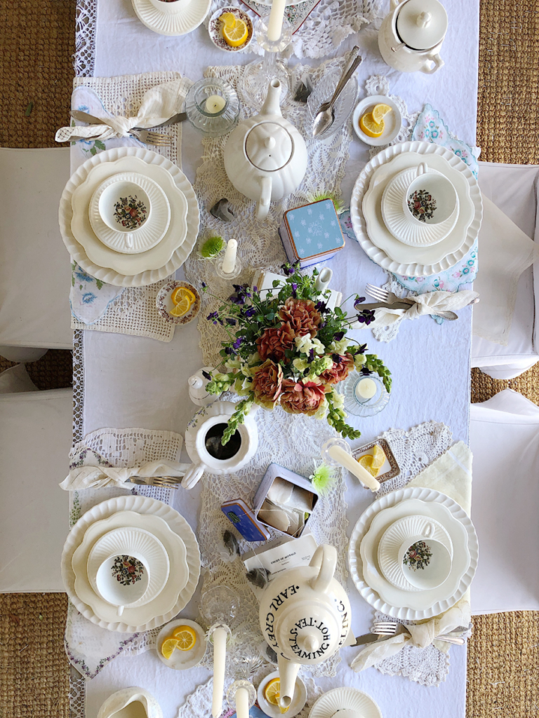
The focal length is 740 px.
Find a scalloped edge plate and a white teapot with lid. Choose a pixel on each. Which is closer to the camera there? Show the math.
Scalloped edge plate: at (111, 273), depth ≈ 139.7 cm
White teapot with lid: at (304, 616), depth ≈ 124.7 cm
Depths: 124.7 < 139.7
Closer to the camera: white teapot with lid
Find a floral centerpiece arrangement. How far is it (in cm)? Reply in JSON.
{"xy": [290, 351], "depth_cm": 112.2}
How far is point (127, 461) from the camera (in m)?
1.42
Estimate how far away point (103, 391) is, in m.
1.42
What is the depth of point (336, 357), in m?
1.14
